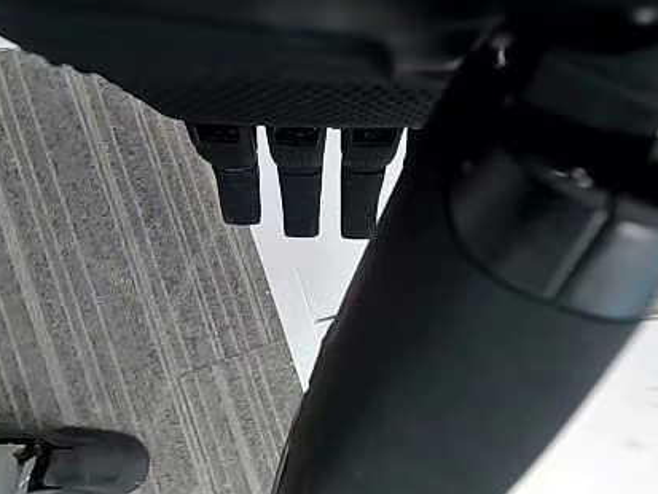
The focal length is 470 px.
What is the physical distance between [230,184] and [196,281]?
500mm

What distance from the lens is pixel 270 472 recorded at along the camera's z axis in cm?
62.7

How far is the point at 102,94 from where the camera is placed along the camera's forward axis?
625mm

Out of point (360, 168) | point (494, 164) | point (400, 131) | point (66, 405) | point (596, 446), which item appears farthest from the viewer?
point (66, 405)

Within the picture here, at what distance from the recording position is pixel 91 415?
54.6 cm

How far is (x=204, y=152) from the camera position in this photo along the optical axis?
133 millimetres

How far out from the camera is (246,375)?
0.639 meters

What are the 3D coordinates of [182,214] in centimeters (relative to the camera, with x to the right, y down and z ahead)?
(-19.4, -4.4, 64.3)

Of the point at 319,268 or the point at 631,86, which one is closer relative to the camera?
the point at 631,86

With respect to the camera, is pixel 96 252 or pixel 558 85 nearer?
pixel 558 85

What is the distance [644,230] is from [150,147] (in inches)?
26.19

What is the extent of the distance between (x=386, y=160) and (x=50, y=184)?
563 mm

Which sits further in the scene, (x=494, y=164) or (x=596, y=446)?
(x=596, y=446)

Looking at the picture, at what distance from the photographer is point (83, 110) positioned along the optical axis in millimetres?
610

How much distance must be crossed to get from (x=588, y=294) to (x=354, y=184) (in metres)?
0.110

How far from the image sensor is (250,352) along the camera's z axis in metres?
0.649

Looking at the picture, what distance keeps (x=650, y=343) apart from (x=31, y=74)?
679mm

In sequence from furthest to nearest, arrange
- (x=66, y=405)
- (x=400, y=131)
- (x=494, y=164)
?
1. (x=66, y=405)
2. (x=400, y=131)
3. (x=494, y=164)

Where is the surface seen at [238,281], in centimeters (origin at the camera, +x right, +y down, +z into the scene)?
(-12.3, 4.6, 66.0)

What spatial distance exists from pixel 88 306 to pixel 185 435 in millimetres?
195

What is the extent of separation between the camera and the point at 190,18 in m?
0.051

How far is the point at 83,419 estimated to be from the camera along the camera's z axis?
0.542m

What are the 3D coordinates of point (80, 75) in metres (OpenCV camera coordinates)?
(-0.310, -0.215, 0.617)
